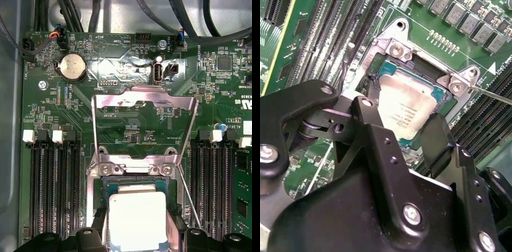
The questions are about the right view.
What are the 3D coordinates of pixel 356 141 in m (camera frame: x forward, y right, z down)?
(0.097, -0.013, 0.007)

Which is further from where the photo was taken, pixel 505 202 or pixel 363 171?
pixel 505 202

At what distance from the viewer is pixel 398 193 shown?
68mm

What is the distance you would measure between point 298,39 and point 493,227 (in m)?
0.134

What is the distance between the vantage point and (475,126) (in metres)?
0.165

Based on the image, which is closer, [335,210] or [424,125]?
[335,210]

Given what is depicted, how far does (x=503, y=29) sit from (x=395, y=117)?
8.7cm

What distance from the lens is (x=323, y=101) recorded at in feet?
0.332

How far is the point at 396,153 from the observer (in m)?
0.085

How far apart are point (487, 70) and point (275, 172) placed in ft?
0.451

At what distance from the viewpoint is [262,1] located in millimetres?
130

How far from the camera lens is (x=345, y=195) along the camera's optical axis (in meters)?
0.067

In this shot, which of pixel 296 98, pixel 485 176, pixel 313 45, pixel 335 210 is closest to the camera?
pixel 335 210

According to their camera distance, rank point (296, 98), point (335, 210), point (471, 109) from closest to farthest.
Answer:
point (335, 210)
point (296, 98)
point (471, 109)

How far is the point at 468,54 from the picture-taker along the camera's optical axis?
5.53 inches

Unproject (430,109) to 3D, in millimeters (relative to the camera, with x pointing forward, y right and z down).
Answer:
(155, 31, -12)

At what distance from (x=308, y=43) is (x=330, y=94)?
53 mm

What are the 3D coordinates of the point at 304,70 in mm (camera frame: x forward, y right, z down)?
(148, -54, -37)

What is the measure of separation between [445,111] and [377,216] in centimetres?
11.3

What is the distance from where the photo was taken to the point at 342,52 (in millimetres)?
142

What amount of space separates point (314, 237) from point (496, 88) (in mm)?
140

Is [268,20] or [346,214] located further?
[268,20]

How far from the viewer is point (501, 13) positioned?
12.7 cm
